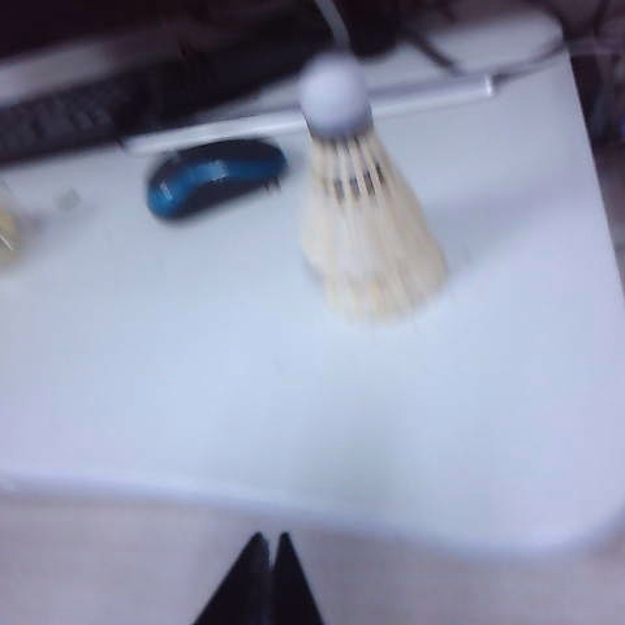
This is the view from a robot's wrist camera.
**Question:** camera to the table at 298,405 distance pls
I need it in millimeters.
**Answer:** 251 millimeters

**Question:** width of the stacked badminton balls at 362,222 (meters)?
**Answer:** 0.045 meters

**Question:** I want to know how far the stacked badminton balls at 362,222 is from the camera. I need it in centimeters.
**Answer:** 24.7 centimeters

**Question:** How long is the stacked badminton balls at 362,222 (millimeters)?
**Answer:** 108 millimeters

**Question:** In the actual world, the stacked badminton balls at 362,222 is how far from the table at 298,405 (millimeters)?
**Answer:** 82 millimeters

